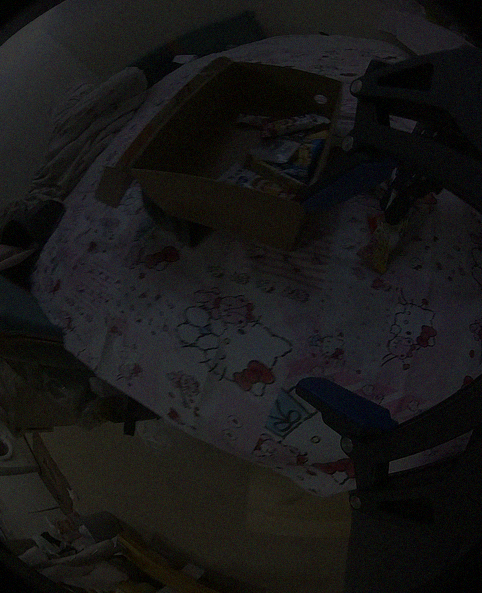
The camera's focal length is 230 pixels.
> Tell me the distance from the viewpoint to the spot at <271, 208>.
About 18.5 cm
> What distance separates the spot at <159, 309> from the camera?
About 29.9 cm
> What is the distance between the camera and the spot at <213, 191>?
About 19.1 cm
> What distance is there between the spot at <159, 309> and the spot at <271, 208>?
About 19.9 cm
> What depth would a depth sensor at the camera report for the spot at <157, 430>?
About 74.0 cm
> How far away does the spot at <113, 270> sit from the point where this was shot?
About 37.1 cm
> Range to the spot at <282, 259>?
About 25.9 cm
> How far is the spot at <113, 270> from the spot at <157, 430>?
About 68.8 cm
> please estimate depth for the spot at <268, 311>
About 24.1 cm
